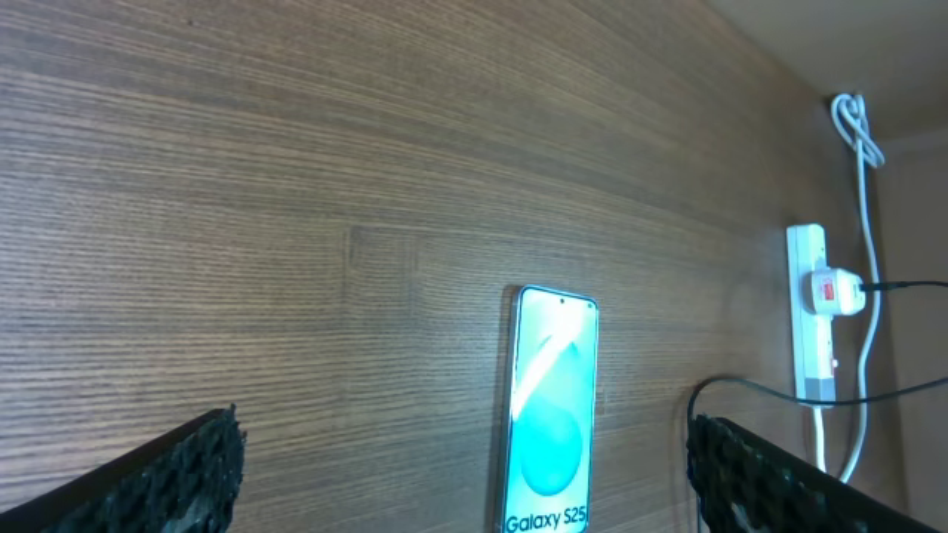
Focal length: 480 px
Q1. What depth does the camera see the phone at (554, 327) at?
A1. 29.2 centimeters

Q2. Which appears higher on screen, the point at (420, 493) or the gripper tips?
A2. The gripper tips

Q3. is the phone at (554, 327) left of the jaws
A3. No

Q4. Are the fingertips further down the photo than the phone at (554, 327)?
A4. Yes

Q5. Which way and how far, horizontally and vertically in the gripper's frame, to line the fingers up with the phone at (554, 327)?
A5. 4.9 centimeters to the right, then 8.9 centimeters down

